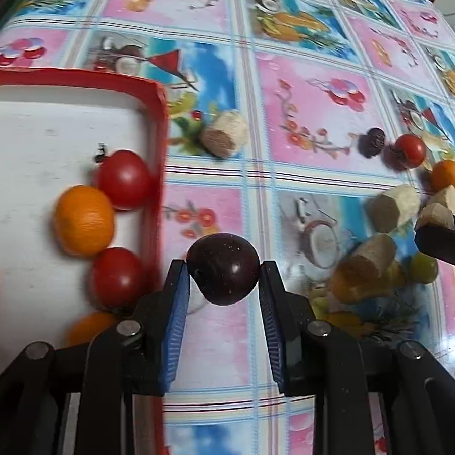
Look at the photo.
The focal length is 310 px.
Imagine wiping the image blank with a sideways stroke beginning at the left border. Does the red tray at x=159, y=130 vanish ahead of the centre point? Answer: yes
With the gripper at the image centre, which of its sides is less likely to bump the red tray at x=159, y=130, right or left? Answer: right
